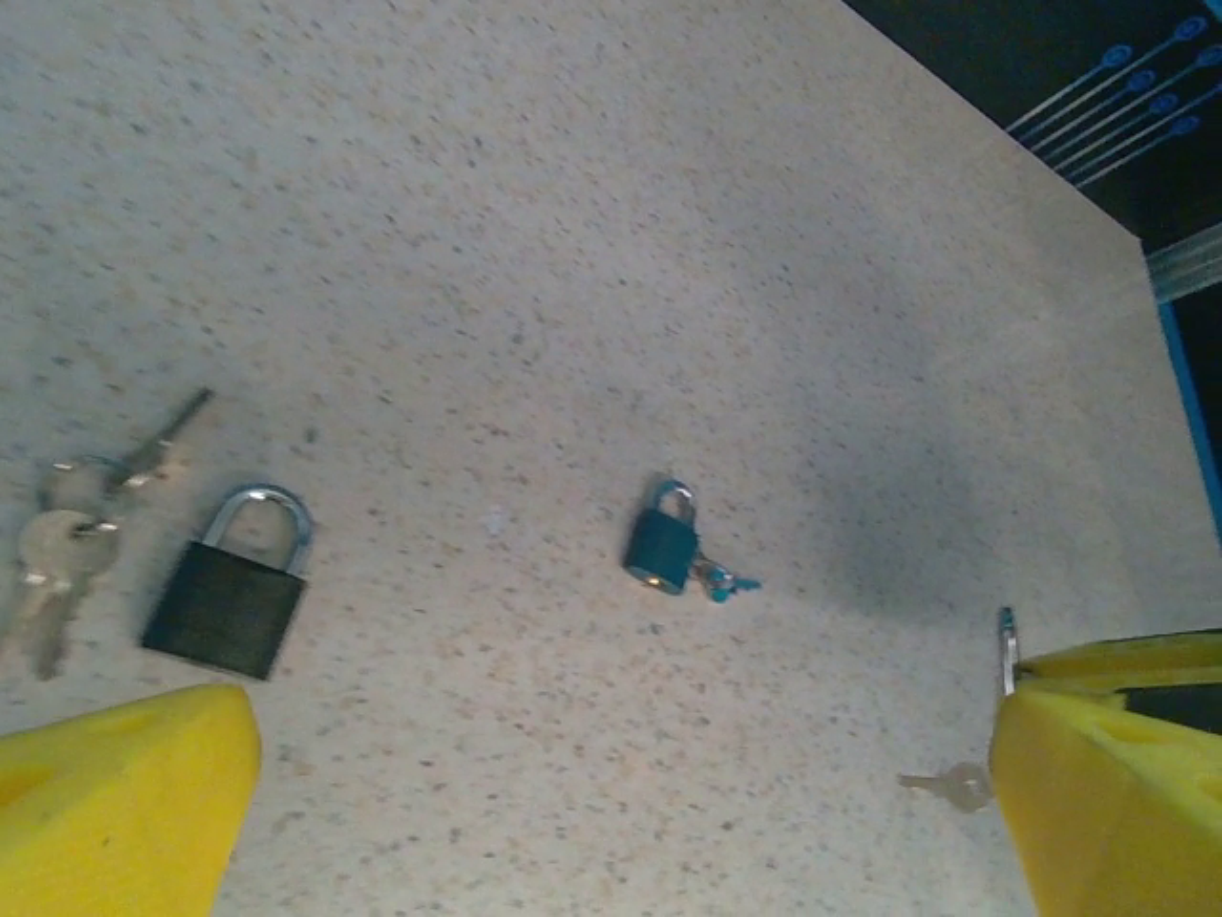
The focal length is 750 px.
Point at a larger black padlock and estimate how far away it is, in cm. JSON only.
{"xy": [226, 606], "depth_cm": 18.8}
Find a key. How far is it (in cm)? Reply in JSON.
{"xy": [65, 545], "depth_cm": 17.9}
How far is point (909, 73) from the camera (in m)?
0.54
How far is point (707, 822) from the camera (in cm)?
26.2
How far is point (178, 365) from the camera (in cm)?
20.9
